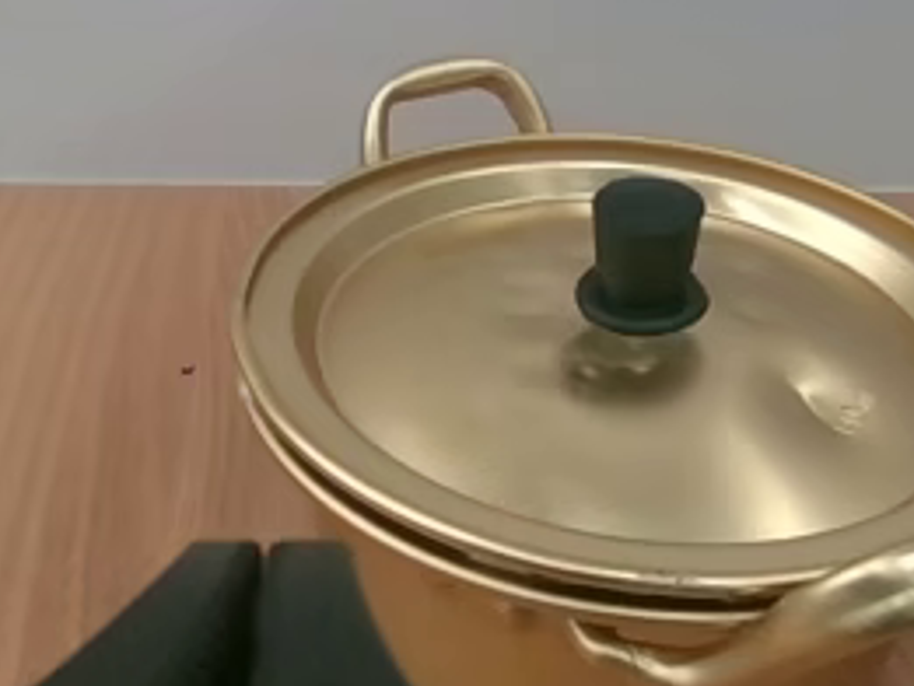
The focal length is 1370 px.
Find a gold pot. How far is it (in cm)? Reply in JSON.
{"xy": [660, 425], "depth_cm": 25.7}
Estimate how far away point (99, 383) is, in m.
0.391
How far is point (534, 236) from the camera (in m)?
0.323
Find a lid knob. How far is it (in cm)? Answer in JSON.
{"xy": [646, 292], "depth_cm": 27.8}
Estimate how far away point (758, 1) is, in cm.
46.7
